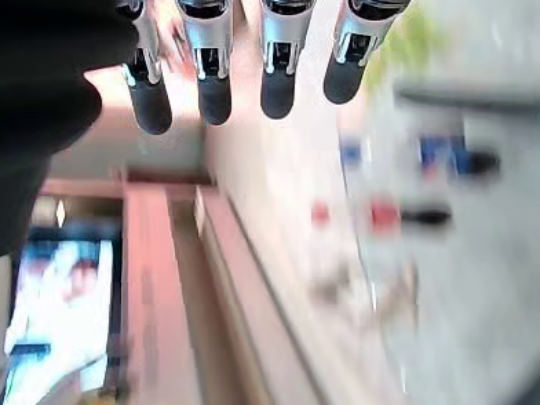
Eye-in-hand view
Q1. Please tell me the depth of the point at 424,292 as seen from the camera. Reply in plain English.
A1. Around 75.4cm.

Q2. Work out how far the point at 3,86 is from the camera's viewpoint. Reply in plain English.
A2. I'd say 4.9cm.

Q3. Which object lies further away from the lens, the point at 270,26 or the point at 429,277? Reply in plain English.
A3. The point at 429,277, it's more distant.

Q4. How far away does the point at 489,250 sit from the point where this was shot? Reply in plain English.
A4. Approximately 63.5cm.

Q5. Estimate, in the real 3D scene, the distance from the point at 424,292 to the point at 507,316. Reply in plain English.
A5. 15.5cm

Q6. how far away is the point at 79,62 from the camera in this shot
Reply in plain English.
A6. 5.6cm, roughly.

